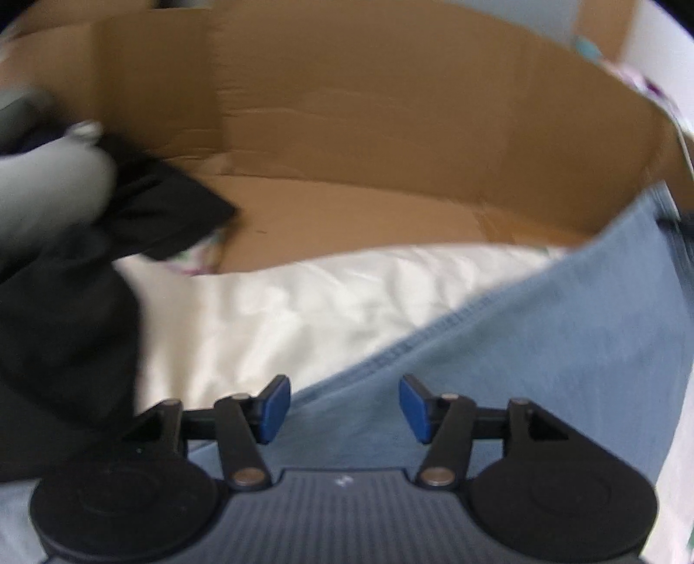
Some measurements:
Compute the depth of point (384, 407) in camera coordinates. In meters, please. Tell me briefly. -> Roughly 0.180 m.
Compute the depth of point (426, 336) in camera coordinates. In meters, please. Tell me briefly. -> Roughly 0.210 m.
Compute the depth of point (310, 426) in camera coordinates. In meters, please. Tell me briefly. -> Roughly 0.168 m.
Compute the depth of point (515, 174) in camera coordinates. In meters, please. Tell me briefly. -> Roughly 0.310 m.
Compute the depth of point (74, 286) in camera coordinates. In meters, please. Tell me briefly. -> Roughly 0.121 m.
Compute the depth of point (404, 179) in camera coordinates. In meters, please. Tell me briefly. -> Roughly 0.341 m.
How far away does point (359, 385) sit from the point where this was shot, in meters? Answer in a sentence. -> It's 0.182 m away.
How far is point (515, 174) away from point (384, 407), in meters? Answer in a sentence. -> I'd say 0.299 m.
